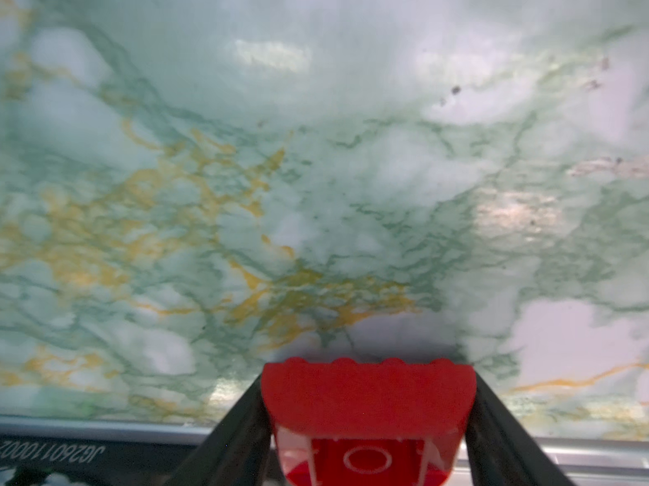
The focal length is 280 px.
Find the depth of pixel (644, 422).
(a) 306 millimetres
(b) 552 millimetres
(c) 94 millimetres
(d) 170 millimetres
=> (c)
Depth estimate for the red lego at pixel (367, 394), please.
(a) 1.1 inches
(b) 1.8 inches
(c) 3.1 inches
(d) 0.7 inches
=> (c)
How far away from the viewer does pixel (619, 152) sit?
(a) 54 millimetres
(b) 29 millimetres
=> (a)
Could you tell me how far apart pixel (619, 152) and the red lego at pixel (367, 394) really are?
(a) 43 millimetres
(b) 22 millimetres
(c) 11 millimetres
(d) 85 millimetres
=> (d)
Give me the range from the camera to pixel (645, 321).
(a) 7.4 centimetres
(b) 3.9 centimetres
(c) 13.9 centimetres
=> (a)
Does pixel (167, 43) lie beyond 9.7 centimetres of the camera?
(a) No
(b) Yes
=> (a)
